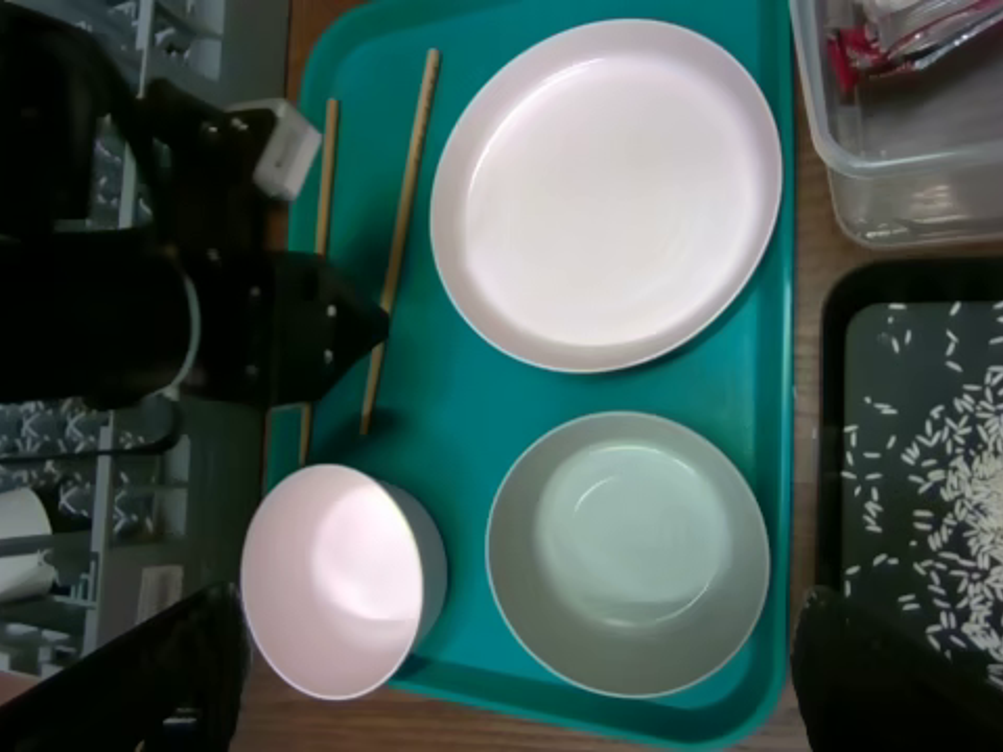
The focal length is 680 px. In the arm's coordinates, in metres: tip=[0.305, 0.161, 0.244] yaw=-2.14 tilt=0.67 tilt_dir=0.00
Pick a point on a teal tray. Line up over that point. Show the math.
Teal tray: at (469, 404)
Spot straight below the gripper: (719, 507)
Gap right in the image ≈ -0.139 m
Gap up in the image ≈ 0.051 m
Image right, in the arm's axes = (cos(yaw), sin(yaw)) = (cos(-2.14), sin(-2.14)) = (-0.539, -0.842)
Image up, in the arm's axes = (-sin(yaw), cos(yaw)) = (0.842, -0.539)
Move = gap right × image right + gap up × image up = -0.139 × (-0.539, -0.842) + 0.051 × (0.842, -0.539) = (0.118, 0.090) m
Target = tip + move = (0.305, 0.161) + (0.118, 0.090) = (0.423, 0.251) m
Distance to move = √(0.118² + 0.090²) = 0.148 m
Lined up already (within 0.02 m)? 0.148 ≥ 0.02, so no
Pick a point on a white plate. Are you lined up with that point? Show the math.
White plate: at (609, 178)
Spot straight below the gripper: (719, 507)
Gap right in the image ≈ -0.054 m
Gap up in the image ≈ 0.170 m
Image right, in the arm's axes = (cos(yaw), sin(yaw)) = (cos(-2.14), sin(-2.14)) = (-0.539, -0.842)
Image up, in the arm's axes = (-sin(yaw), cos(yaw)) = (0.842, -0.539)
Move = gap right × image right + gap up × image up = -0.054 × (-0.539, -0.842) + 0.170 × (0.842, -0.539) = (0.172, -0.046) m
Target = tip + move = (0.305, 0.161) + (0.172, -0.046) = (0.477, 0.115) m
Distance to move = √(0.172² + (-0.046)²) = 0.178 m
Lined up (within 0.02 m)? 0.178 ≥ 0.02, so no
